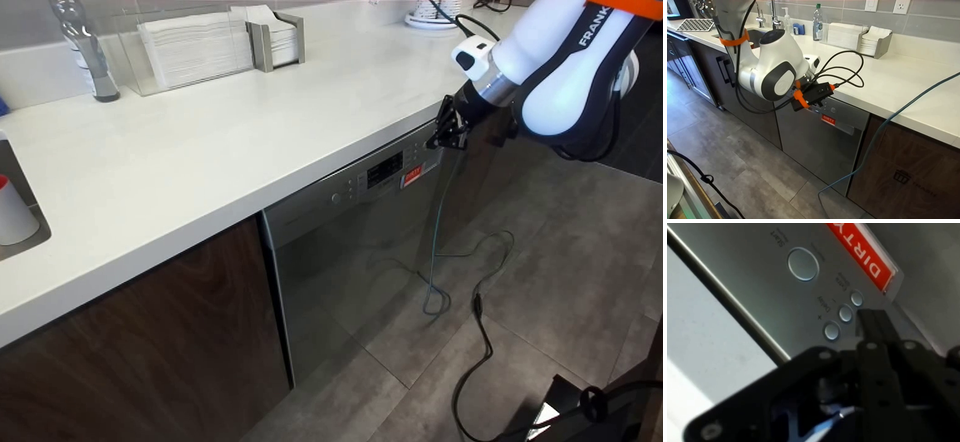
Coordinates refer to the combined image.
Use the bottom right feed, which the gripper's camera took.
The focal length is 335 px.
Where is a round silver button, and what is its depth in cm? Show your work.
Pixel: (803, 264)
Opposite edges: (789, 252), (815, 277)
Apparent size = √((815 - 789)² + (277 - 252)²) = 36 px
Physical size ≈ 2.2 cm
Distance = focal length × physical size / apparent size = 335 × 2.2 / 36 = 20.5 cm
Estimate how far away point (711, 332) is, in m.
0.16
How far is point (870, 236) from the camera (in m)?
0.28
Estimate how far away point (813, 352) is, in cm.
12.1
